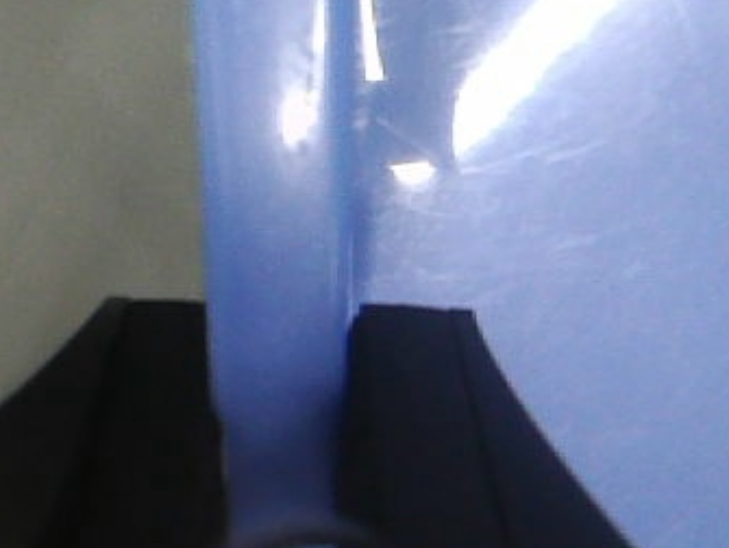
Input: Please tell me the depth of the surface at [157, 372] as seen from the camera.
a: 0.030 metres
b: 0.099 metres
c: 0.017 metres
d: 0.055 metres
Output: b
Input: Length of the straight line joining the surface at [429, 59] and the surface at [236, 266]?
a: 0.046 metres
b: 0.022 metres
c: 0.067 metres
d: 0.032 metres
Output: c
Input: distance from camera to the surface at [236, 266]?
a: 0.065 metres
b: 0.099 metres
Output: b
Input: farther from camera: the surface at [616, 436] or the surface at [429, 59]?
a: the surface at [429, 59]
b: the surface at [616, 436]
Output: b
